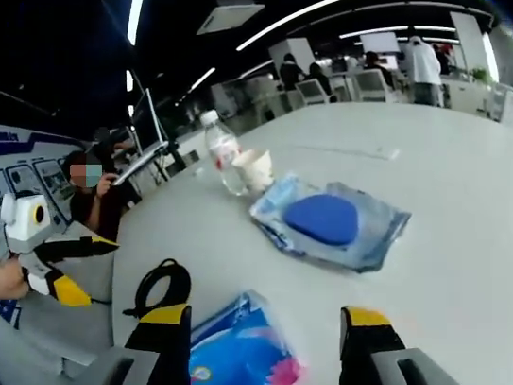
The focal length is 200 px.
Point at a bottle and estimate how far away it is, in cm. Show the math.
Position in the image: (224, 148)
Opposite edges: (212, 158), (239, 146)
Apparent size = √((239 - 212)² + (158 - 146)²) = 30 px
Actual size ≈ 5.5 cm
Depth = focal length × actual size / apparent size = 200 × 5.5 / 30 = 36.7 cm
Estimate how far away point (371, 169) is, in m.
0.309
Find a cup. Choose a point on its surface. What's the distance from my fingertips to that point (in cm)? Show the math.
Where the fingertips would meet: pixel (278, 302), depth ≈ 12.8 cm
Cup: pixel (251, 165), depth ≈ 29.5 cm
Forward = object depth - fingertip depth = 29.5 - 12.8 = 16.7 cm
Right of the fingertips ≈ -2.6 cm
Down from the fingertips ≈ -14.0 cm
Distance = √(forward² + right² + down²) = √(16.7² + (-2.6)² + (-14.0)²) = 21.9 cm
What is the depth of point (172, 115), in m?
4.023
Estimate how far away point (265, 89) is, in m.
4.391
